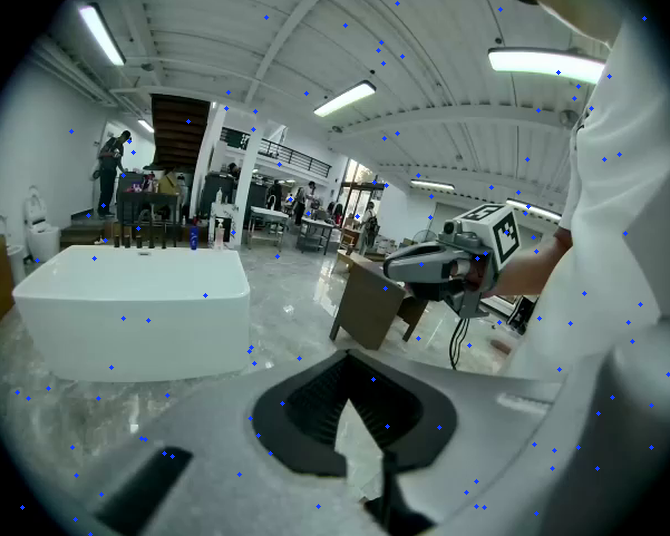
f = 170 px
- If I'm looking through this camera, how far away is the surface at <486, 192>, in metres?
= 3.18
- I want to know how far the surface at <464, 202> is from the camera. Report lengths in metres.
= 4.25
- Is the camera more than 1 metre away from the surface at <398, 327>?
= Yes
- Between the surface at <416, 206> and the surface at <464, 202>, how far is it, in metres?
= 1.66
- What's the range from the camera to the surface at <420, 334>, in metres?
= 1.92
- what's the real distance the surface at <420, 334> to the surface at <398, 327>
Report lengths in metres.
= 0.32
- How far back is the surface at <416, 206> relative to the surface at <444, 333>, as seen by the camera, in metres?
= 3.42
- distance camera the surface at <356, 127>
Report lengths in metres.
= 2.61
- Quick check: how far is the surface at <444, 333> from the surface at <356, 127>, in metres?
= 3.83
